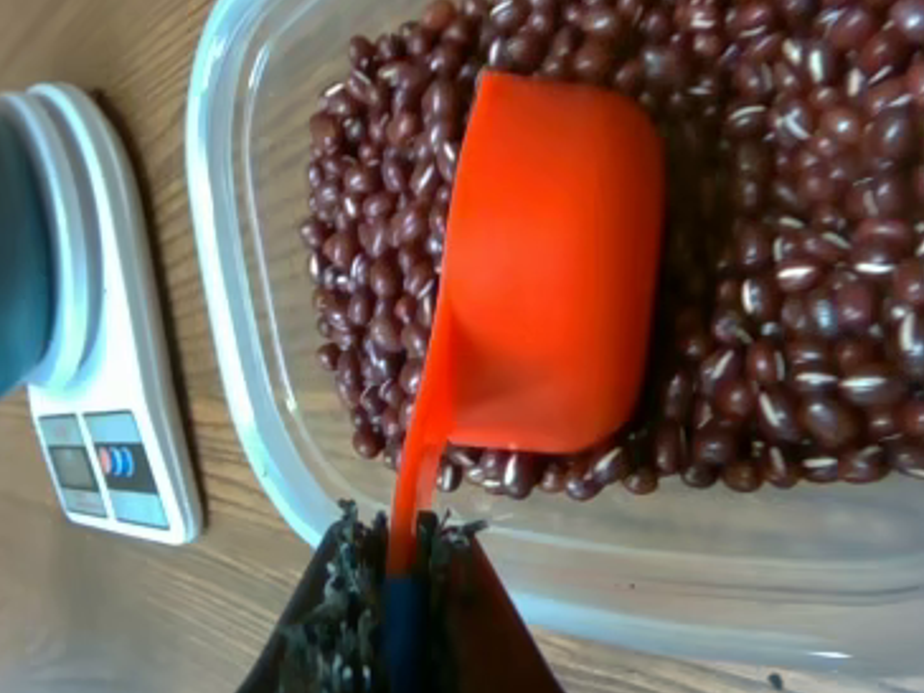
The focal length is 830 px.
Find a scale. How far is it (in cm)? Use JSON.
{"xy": [107, 417], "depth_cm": 37.2}
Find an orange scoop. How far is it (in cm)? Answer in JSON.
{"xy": [541, 323], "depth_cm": 10.9}
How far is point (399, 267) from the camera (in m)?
0.159
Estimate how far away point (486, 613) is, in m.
0.070
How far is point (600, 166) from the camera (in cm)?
11.3
